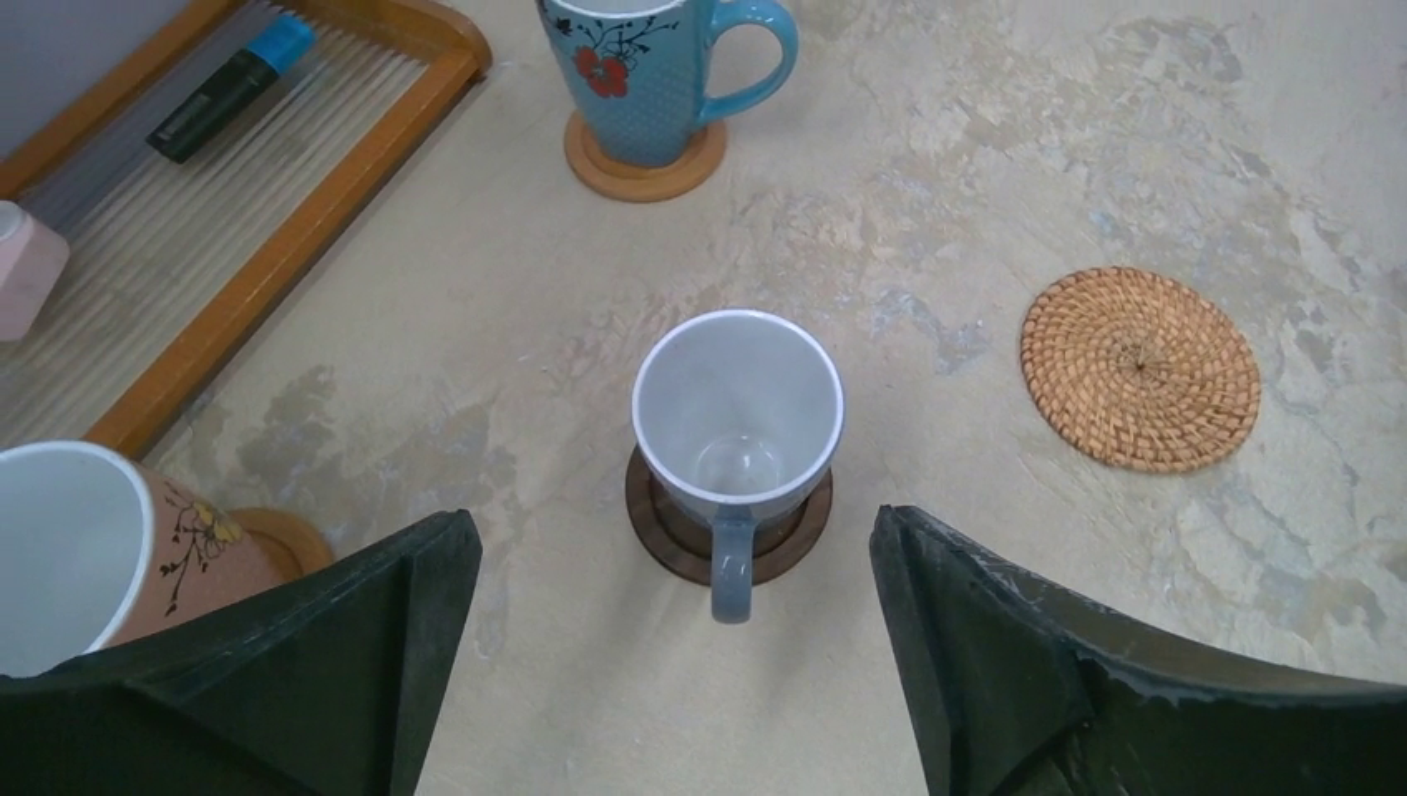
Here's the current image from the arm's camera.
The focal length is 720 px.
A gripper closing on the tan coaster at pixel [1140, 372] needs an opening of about 10.7 cm.
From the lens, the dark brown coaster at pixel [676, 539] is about 30.1 cm away.
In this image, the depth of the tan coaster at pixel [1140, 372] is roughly 32.7 cm.
